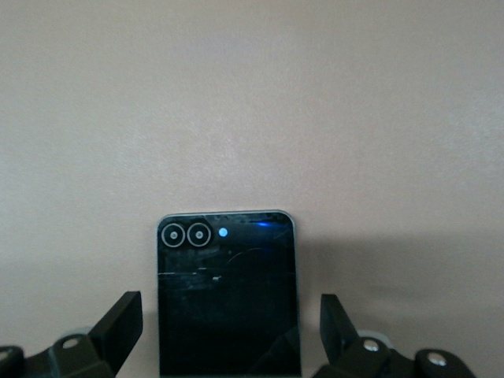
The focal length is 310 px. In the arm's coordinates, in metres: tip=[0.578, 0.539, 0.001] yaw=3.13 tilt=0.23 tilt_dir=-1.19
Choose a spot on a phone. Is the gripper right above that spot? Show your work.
Phone: at (228, 296)
Going straight down, the gripper lands at: (233, 301)
Gap right in the picture ~ -0.001 m
Gap up in the picture ~ 0.006 m
Picture right, in the arm's axes = (cos(yaw), sin(yaw)) = (cos(3.13), sin(3.13)) = (-1.000, 0.012)
Picture up, in the arm's axes = (-sin(yaw), cos(yaw)) = (-0.012, -1.000)
Move = gap right * picture right + gap up * picture up = -0.001 * (-1.000, 0.012) + 0.006 * (-0.012, -1.000) = (0.001, -0.006) m
Target = tip + move = (0.578, 0.539) + (0.001, -0.006) = (0.579, 0.533) m
Length of the move = sqrt(0.001**2 + (-0.006)**2) = 0.006 m
Lined up (within 0.02 m)? 0.006 < 0.02, so yes
